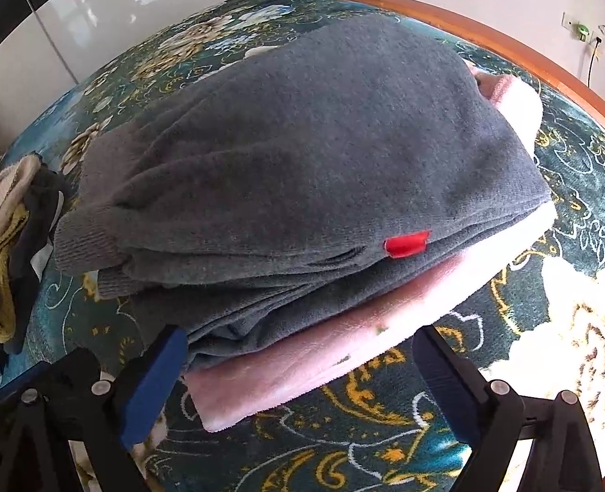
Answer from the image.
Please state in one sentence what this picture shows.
The picture shows folded grey and pink textiles stacked on a floral-patterned fabric surface, with the two jaws of a gripper visible in the foreground.
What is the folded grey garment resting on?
The folded grey garment is resting on a folded pink fabric item.
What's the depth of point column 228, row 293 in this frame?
13 cm.
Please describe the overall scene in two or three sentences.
A pile of folded soft textiles lies at the centre of a dark green and teal surface decorated with floral and scrolling motifs. More fabric items are partly visible at the left edge, and a pale wall appears in the upper right background. Two dark gripper jaws extend into view from the lower corners.
